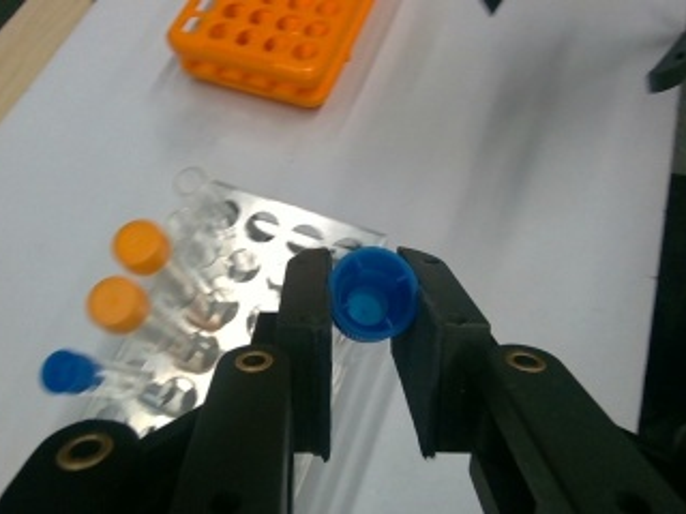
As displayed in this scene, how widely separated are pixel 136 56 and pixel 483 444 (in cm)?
42.6

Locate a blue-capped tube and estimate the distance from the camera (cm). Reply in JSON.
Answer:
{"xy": [67, 373], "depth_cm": 16.4}

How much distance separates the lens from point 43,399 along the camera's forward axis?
28.0cm

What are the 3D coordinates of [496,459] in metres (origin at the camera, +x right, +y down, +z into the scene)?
(0.022, 0.029, 0.068)

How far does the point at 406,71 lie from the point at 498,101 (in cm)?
7.6

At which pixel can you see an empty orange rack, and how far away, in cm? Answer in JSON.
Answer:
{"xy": [269, 39], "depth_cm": 33.0}

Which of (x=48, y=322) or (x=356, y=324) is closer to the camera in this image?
(x=356, y=324)

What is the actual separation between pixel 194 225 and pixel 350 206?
144 mm

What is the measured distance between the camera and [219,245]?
0.781 feet

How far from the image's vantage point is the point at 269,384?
2.61 inches

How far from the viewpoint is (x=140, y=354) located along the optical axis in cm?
21.7

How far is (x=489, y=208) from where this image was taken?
0.327 meters

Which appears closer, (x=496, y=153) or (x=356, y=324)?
(x=356, y=324)

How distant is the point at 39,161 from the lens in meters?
0.351

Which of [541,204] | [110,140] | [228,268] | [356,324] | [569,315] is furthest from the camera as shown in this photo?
[110,140]

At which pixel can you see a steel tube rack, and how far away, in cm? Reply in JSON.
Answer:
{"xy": [294, 230], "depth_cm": 24.1}

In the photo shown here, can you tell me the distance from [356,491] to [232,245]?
0.153 meters

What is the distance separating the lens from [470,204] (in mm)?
329

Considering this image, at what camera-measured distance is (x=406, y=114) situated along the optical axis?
0.359 m

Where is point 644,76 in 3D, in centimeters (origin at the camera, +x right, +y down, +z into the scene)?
(23.2, -14.0, 36.9)
